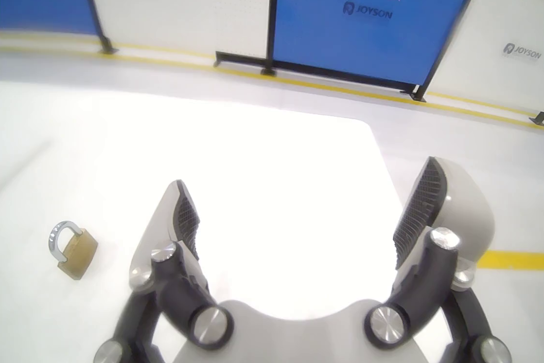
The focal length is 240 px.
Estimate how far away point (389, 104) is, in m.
2.10
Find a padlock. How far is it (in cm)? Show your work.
Position in the image: (71, 250)
Edge pixels: (59, 267), (81, 229)
Size in pixels = √((81 - 59)² + (267 - 229)²) = 44 px
Physical size ≈ 4.2 cm
Depth = focal length · physical size / size in pixels = 240 · 4.2 / 44 = 22.9 cm
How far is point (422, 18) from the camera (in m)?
1.83
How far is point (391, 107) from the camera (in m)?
2.07
